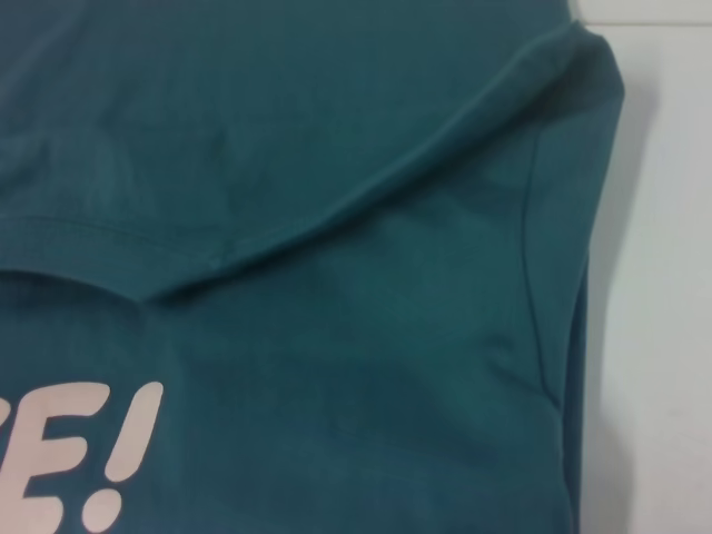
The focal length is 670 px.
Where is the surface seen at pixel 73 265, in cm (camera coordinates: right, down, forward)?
(-12.0, -0.1, 28.2)

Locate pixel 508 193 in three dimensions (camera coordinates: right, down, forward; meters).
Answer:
(0.061, -0.031, 0.280)

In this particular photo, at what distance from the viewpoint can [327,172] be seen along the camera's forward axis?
295 millimetres

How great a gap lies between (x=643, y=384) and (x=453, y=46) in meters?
0.178

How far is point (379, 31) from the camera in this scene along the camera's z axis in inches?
13.04

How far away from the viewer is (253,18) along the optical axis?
0.348 m

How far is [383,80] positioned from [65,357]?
7.23 inches

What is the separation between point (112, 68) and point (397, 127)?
153mm

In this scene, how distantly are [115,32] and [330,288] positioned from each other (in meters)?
0.198

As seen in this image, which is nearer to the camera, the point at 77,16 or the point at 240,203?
the point at 240,203

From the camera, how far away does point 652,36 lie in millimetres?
306

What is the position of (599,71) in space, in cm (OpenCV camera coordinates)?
(10.3, -8.6, 29.6)

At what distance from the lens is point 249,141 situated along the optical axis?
308mm

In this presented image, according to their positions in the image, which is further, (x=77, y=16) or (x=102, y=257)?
(x=77, y=16)

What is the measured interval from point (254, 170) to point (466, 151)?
94mm

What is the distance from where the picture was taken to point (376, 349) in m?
0.251

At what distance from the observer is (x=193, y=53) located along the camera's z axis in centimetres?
34.2

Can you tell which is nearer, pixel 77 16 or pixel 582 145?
pixel 582 145

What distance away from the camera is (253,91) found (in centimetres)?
32.5

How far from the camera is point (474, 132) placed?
0.941 feet

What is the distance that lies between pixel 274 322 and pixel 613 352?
0.415ft
